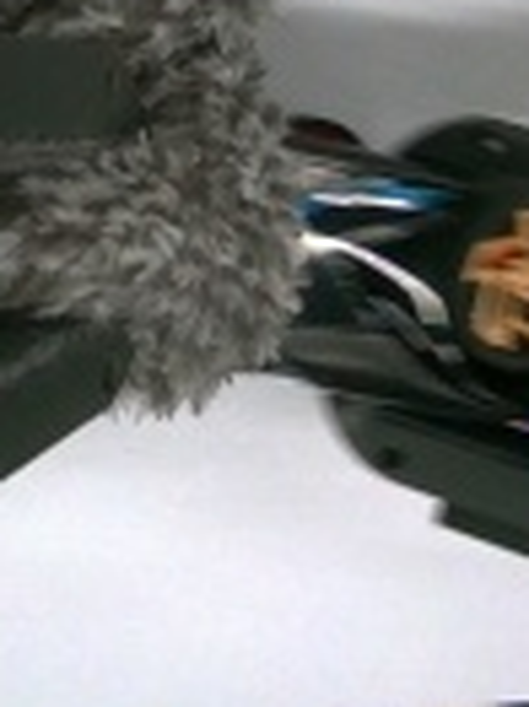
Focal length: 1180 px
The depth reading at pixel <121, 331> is 9.3 cm.
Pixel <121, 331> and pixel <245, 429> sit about 11.6 cm from each other.
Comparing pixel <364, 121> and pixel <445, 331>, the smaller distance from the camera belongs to pixel <445, 331>.
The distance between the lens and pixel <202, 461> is 20.7 cm.
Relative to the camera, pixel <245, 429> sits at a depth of 20.8 cm.
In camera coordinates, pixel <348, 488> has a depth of 21.9 cm.
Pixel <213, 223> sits 9.4 cm from the camera.
